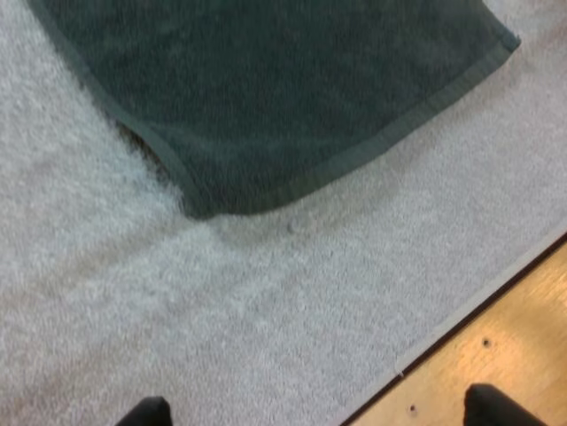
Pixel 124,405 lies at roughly 26.9 cm from the camera.
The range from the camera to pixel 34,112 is 29.1 cm.
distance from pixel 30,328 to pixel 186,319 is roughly 7.5 cm
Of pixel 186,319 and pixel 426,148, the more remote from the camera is pixel 426,148.
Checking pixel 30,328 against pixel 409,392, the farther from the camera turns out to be pixel 409,392.
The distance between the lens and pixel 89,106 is 30.1 cm.
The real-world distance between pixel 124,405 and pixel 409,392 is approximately 15.9 cm.
